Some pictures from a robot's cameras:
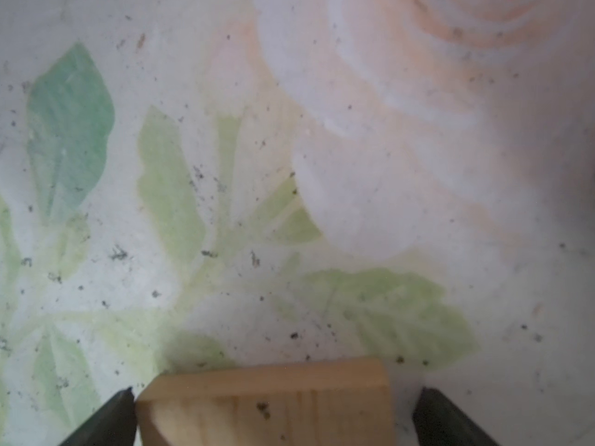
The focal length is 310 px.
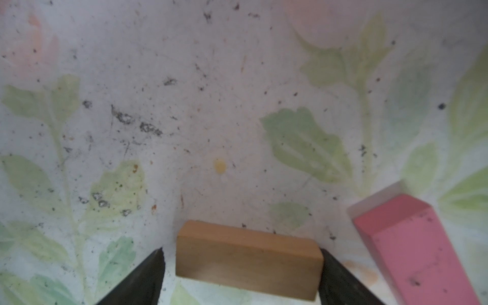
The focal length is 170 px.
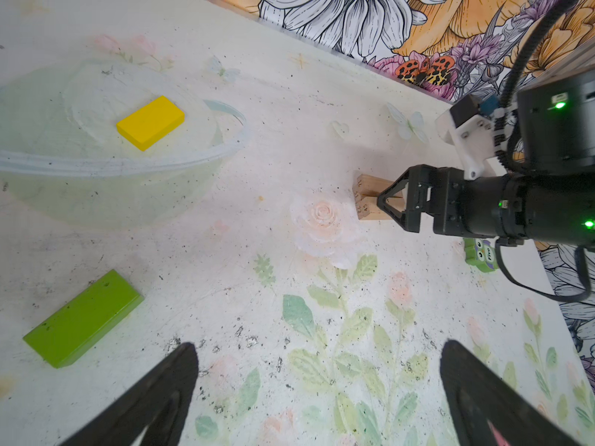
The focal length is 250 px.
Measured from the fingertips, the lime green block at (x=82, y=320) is 0.195 m away.
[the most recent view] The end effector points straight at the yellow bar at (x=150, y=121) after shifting 0.180 m left and 0.050 m up.
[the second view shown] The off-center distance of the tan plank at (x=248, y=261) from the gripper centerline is 0.005 m right.
